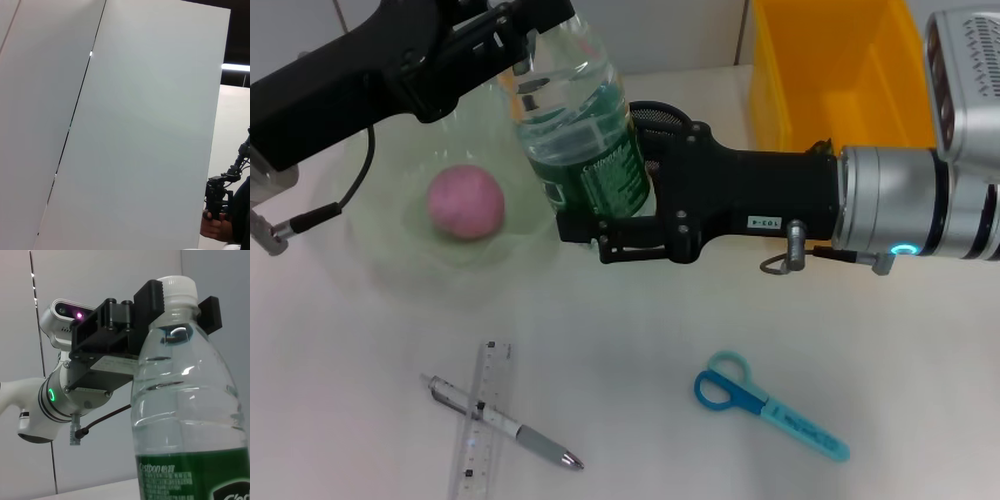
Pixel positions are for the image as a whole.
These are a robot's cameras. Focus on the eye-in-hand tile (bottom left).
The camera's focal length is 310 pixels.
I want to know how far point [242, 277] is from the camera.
I'd say 622 mm.

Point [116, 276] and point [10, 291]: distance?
250 mm or so.

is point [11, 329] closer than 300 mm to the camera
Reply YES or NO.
NO.

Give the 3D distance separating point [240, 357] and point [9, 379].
496 mm or so.

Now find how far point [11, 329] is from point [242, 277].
I get 492 mm.

